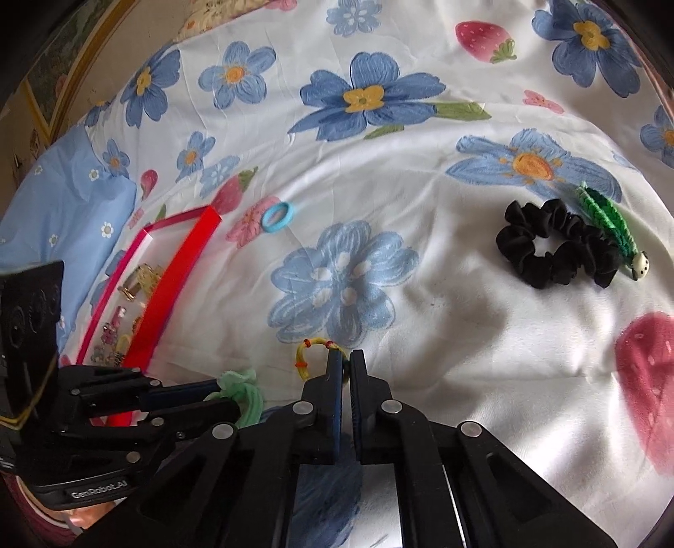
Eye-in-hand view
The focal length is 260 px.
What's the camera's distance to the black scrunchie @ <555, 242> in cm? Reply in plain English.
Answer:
Maybe 12.0 cm.
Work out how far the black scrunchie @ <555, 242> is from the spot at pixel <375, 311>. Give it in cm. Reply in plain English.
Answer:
I'd say 12.6 cm.
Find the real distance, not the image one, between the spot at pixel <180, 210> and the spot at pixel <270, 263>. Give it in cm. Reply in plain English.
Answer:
My estimate is 38.8 cm.
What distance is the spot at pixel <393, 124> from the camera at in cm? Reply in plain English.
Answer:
The spot at pixel <393, 124> sits about 30.4 cm away.
